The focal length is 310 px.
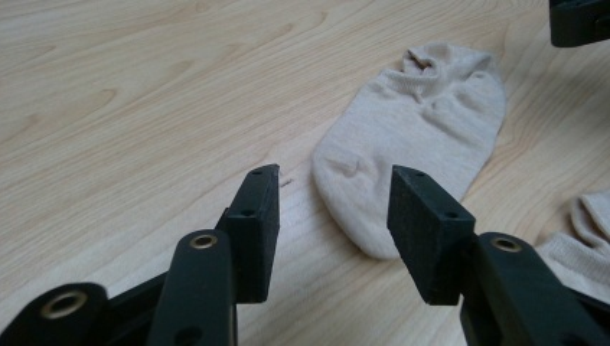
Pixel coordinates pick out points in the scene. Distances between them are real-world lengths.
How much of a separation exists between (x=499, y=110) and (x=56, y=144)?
25.6 cm

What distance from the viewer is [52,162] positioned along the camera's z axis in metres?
0.16

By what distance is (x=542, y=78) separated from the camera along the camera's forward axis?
0.736 feet

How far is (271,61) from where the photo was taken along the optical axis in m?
0.21

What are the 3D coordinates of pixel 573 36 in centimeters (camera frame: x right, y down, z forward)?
(14.9, -7.6, 17.4)

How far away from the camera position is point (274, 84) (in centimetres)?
20.2

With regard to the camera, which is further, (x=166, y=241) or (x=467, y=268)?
(x=166, y=241)

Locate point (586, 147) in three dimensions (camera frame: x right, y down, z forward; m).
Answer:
(0.170, -0.015, 0.188)

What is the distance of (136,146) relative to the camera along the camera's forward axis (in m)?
0.17

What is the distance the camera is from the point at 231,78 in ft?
0.66

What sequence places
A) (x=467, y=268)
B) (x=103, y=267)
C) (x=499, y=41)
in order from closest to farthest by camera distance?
(x=467, y=268) < (x=103, y=267) < (x=499, y=41)

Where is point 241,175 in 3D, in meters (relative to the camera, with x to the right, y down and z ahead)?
(-0.033, 0.001, 0.161)

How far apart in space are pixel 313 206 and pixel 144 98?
12.2cm

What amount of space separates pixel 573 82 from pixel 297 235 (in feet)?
0.76

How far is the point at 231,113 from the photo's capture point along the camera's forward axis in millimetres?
185

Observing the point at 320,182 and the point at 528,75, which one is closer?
the point at 320,182

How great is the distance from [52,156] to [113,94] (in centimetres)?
5.0

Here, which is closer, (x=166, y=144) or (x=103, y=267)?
(x=103, y=267)

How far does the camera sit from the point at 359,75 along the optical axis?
0.696 feet

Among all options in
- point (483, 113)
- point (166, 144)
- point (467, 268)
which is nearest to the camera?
point (467, 268)

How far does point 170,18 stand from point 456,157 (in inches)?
8.83

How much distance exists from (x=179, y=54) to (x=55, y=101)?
7.9 cm

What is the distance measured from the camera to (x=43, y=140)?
6.51 inches
